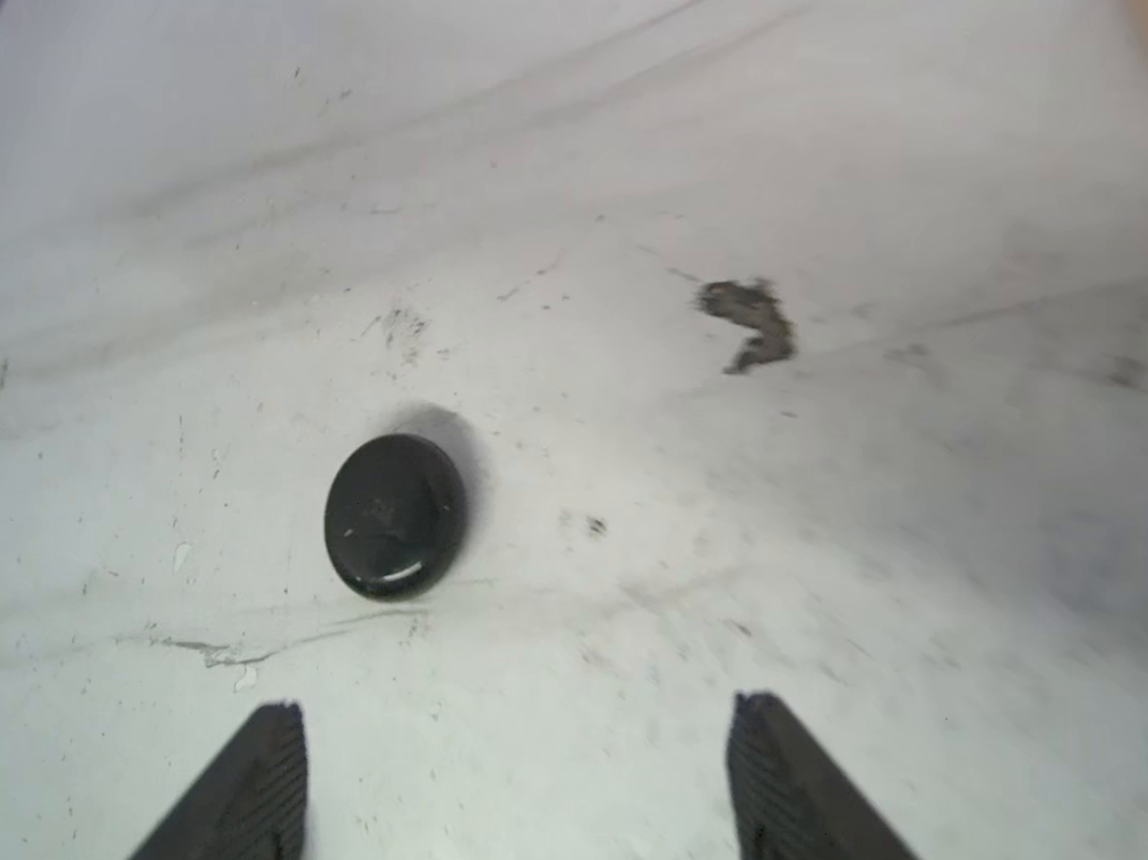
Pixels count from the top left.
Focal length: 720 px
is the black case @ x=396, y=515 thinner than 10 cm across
yes
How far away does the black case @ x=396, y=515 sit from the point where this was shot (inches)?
approx. 9 in
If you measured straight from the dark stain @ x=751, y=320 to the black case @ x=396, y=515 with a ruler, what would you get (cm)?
approx. 12 cm
